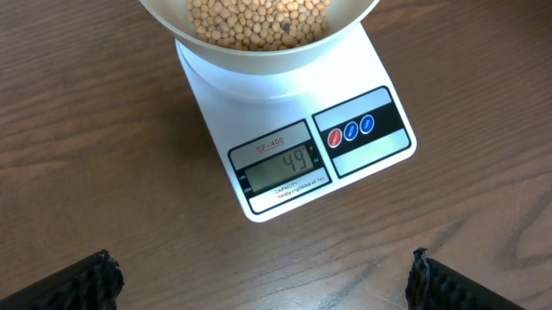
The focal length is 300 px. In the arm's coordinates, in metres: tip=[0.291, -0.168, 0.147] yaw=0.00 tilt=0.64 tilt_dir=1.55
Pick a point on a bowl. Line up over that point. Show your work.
Bowl: at (267, 60)
Where the gripper would land: (262, 244)
Offset right in the picture ≈ 0.001 m
Offset up in the picture ≈ 0.106 m
Picture right, in the arm's axes = (cos(yaw), sin(yaw)) = (cos(0.00), sin(0.00)) = (1.000, 0.000)
Picture up, in the arm's axes = (-sin(yaw), cos(yaw)) = (0.000, 1.000)
Move = offset right × picture right + offset up × picture up = 0.001 × (1.000, 0.000) + 0.106 × (0.000, 1.000) = (0.001, 0.106) m
New position = tip + move = (0.291, -0.168) + (0.001, 0.106) = (0.292, -0.062) m
Distance to move = √(0.001² + 0.106²) = 0.106 m
Already lined up (within 0.02 m)? 0.106 ≥ 0.02, so no
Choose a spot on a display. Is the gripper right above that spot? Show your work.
Display: at (292, 163)
Where the gripper would land: (262, 244)
Offset right in the picture ≈ 0.023 m
Offset up in the picture ≈ 0.064 m
Picture right, in the arm's axes = (cos(yaw), sin(yaw)) = (cos(0.00), sin(0.00)) = (1.000, 0.000)
Picture up, in the arm's axes = (-sin(yaw), cos(yaw)) = (0.000, 1.000)
Move = offset right × picture right + offset up × picture up = 0.023 × (1.000, 0.000) + 0.064 × (0.000, 1.000) = (0.023, 0.064) m
New position = tip + move = (0.291, -0.168) + (0.023, 0.064) = (0.314, -0.104) m
Distance to move = √(0.023² + 0.064²) = 0.068 m
Lined up (within 0.02 m)? 0.068 ≥ 0.02, so no
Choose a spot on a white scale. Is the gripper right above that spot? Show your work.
White scale: at (310, 129)
Where the gripper would land: (262, 244)
Offset right in the picture ≈ 0.038 m
Offset up in the picture ≈ 0.091 m
Picture right, in the arm's axes = (cos(yaw), sin(yaw)) = (cos(0.00), sin(0.00)) = (1.000, 0.000)
Picture up, in the arm's axes = (-sin(yaw), cos(yaw)) = (0.000, 1.000)
Move = offset right × picture right + offset up × picture up = 0.038 × (1.000, 0.000) + 0.091 × (0.000, 1.000) = (0.038, 0.091) m
New position = tip + move = (0.291, -0.168) + (0.038, 0.091) = (0.329, -0.077) m
Distance to move = √(0.038² + 0.091²) = 0.099 m
Lined up (within 0.02 m)? 0.099 ≥ 0.02, so no
